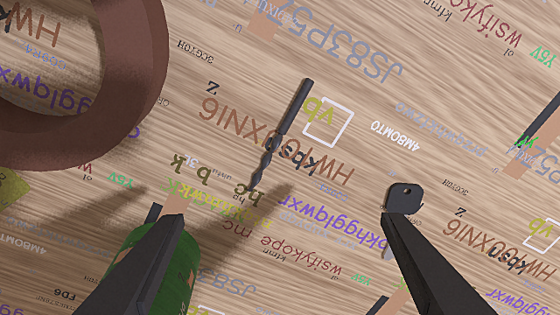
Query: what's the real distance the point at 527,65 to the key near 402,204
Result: Approx. 8.8 centimetres.
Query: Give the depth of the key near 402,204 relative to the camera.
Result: Approx. 18.9 centimetres.
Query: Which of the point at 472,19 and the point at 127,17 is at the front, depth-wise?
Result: The point at 127,17.
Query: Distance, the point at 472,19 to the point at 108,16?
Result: Approx. 15.0 centimetres.
